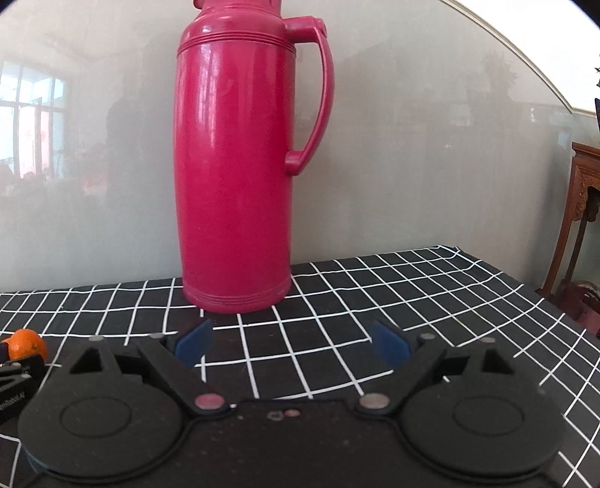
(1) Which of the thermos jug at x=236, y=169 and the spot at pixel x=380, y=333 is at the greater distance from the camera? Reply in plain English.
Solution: Of the two, the thermos jug at x=236, y=169 and the spot at pixel x=380, y=333, the farther is the thermos jug at x=236, y=169.
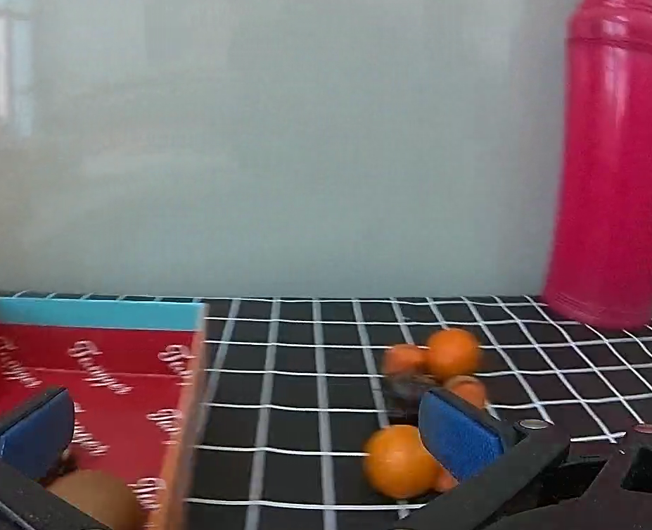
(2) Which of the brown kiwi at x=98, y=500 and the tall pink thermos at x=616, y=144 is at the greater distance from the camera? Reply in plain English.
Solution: Of the two, the brown kiwi at x=98, y=500 and the tall pink thermos at x=616, y=144, the farther is the tall pink thermos.
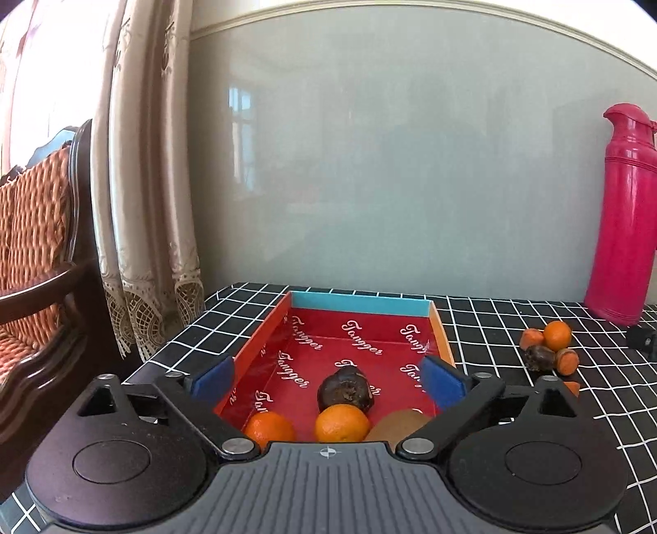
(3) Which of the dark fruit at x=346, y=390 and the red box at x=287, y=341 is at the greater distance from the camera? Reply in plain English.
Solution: Of the two, the dark fruit at x=346, y=390 and the red box at x=287, y=341, the farther is the red box.
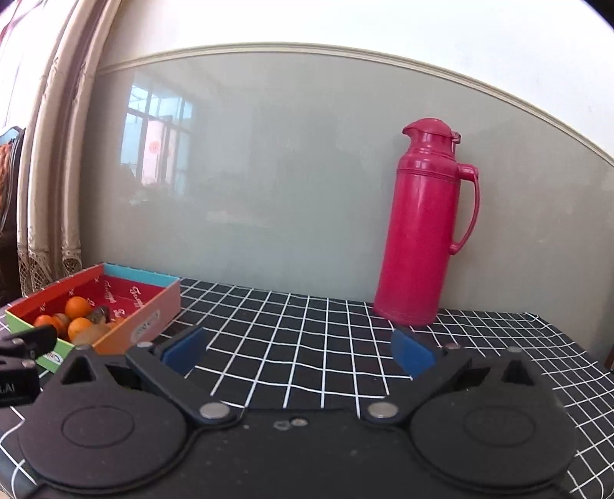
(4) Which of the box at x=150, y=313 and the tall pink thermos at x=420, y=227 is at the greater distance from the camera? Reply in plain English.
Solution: Of the two, the box at x=150, y=313 and the tall pink thermos at x=420, y=227, the farther is the tall pink thermos.
